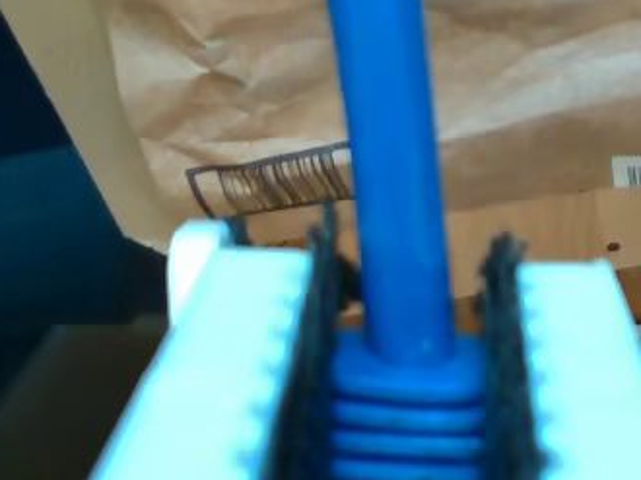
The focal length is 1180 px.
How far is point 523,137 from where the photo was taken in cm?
49.6

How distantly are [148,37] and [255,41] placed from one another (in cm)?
4.2

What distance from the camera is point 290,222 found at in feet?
1.810

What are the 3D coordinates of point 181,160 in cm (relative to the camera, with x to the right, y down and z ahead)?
(-5.9, -3.4, 51.6)

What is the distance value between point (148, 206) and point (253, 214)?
0.169 feet

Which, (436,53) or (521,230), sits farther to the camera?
(521,230)

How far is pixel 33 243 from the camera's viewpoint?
1272 millimetres

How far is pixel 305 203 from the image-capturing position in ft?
1.758

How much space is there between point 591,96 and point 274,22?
0.430ft

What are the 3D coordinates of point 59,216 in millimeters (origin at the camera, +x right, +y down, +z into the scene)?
(-275, -24, 1295)

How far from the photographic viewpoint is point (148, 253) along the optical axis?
128.1 cm

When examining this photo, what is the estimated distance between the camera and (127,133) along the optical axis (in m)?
0.531

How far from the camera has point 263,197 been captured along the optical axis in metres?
0.532

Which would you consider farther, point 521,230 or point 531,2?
point 521,230

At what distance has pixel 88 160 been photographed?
1.795 feet

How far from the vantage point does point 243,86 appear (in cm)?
48.8

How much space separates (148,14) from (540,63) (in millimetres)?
156

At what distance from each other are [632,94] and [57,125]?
0.270 meters

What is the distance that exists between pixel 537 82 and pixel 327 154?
0.094 metres

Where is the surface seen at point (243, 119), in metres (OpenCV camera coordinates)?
(-0.032, -0.050, 0.500)
